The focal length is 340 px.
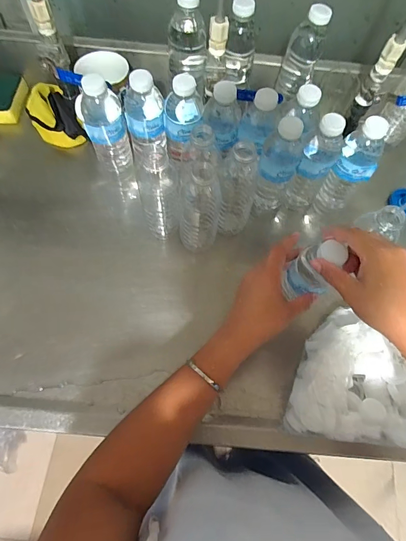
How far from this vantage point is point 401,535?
3.763 feet

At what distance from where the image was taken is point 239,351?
0.391 meters

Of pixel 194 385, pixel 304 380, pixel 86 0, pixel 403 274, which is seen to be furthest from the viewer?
pixel 86 0

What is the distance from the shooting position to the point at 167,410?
35.3 centimetres

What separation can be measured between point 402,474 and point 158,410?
1.255m

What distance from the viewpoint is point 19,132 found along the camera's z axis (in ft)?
2.139

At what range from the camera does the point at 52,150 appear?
0.639 meters

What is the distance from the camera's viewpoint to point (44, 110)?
1.975ft

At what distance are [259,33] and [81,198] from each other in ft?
1.464

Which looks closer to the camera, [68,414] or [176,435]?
[176,435]

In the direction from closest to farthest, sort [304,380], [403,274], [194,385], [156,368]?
[403,274] < [194,385] < [304,380] < [156,368]

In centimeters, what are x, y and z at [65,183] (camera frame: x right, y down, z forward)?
(-24.3, -15.3, 60.5)

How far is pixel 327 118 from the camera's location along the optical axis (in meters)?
0.454

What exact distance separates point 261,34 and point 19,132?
1.600ft

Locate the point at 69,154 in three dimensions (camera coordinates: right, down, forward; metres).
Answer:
(-0.248, -0.217, 0.642)

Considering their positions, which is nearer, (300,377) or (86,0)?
(300,377)

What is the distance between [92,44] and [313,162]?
433 millimetres

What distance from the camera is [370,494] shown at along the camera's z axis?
1.208 metres

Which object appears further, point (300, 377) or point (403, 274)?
point (300, 377)

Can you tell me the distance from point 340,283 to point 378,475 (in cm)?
121.9

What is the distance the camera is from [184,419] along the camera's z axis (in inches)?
14.09

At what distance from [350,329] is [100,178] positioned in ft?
1.557

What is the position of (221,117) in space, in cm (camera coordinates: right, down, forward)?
(2.8, -22.7, 51.0)
